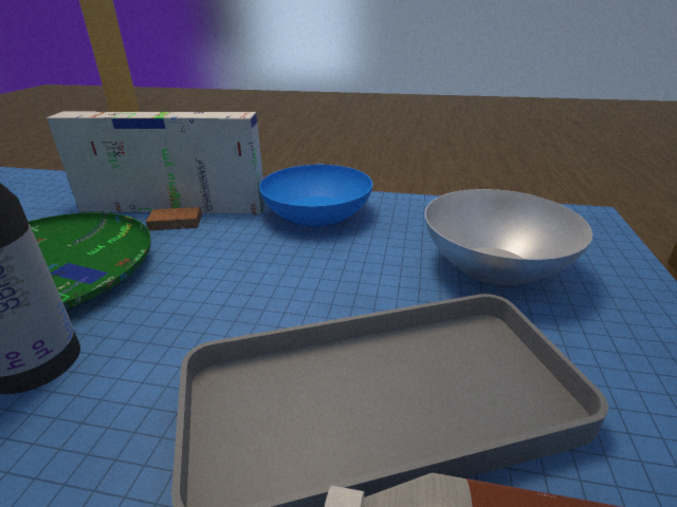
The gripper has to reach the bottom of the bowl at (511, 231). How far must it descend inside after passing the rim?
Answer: 45 mm.
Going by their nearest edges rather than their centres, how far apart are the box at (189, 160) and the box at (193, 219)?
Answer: 6 mm.
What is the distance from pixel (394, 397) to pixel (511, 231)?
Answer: 224 mm.
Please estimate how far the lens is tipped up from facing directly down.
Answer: 59 deg.
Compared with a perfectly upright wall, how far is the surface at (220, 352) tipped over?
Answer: 0 deg.
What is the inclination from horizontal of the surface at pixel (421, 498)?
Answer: 31 deg.
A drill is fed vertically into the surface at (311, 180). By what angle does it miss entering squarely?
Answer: 55 deg.
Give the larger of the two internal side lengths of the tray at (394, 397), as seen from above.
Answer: 214 mm.
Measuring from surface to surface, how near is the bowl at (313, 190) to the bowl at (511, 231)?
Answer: 72 mm.
